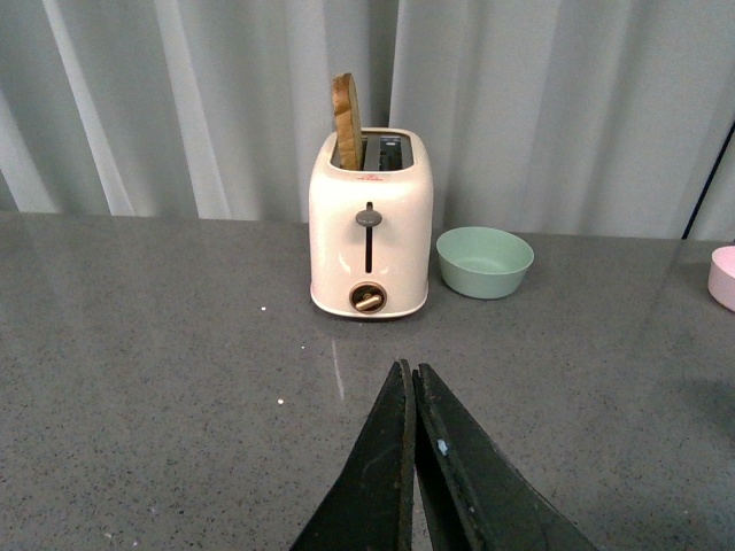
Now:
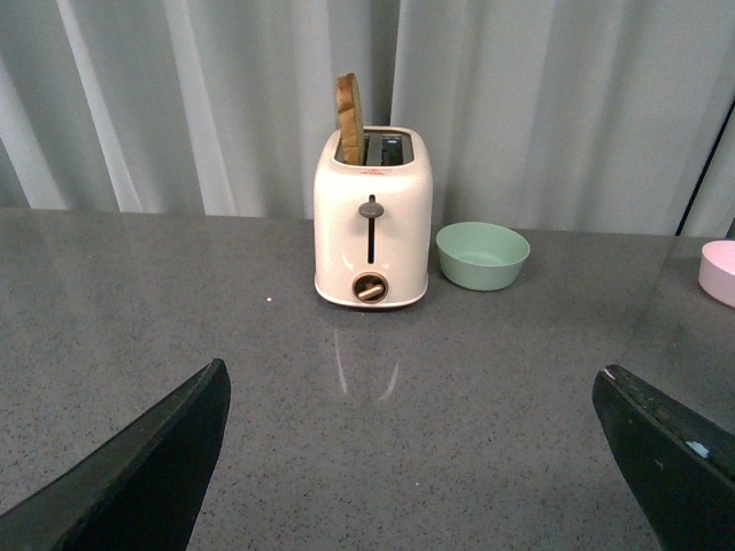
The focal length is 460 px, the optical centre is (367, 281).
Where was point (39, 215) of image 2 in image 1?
[27, 218]
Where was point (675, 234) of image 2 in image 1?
[682, 238]
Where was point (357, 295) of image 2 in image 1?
[355, 305]
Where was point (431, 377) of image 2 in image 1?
hidden
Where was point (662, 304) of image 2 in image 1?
[670, 313]
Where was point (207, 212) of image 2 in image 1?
[200, 216]
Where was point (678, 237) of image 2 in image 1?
[685, 240]
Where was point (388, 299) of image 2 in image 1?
[387, 309]
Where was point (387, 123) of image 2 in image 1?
[386, 124]
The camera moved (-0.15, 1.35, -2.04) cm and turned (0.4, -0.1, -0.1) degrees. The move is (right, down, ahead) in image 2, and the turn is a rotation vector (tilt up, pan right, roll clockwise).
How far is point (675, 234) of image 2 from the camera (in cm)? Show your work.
Match in image 1: (682, 238)
Lens distortion: small
With the camera's turn undone = (682, 238) rotated by (-0.4, 0.1, 0.1) degrees = (683, 242)
Disparity in x = 683 - 675 = 8 px, too small to triangulate
Depth by eye ≈ 74.7 cm
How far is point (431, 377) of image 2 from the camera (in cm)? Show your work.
Match in image 1: hidden, so can't triangulate
Depth by eye ≈ 44.9 cm
